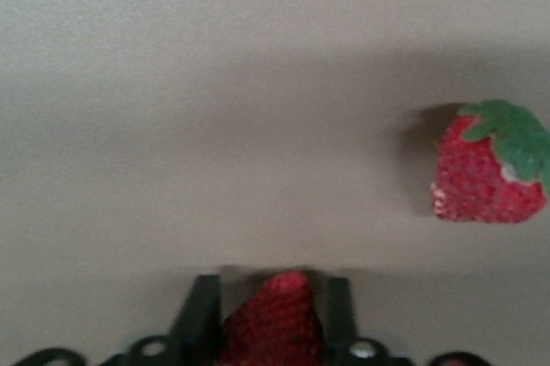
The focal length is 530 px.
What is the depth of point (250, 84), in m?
0.15
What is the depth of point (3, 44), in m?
0.15
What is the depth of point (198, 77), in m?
0.15
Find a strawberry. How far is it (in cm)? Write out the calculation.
Position in the image: (501, 160)
Edge pixels: (499, 101), (499, 222)
Size in pixels = 222 - 101 = 121 px
Real size ≈ 3.1 cm
Distance from the camera = focal length × real size / size in pixels = 530 × 3.1 / 121 = 13.6 cm
